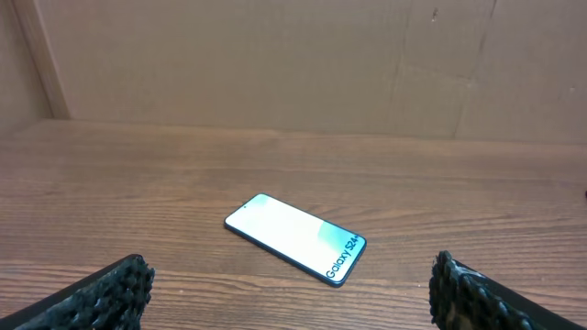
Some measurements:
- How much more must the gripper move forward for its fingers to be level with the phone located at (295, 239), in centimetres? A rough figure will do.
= 19
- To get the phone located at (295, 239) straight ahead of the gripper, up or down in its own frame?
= down
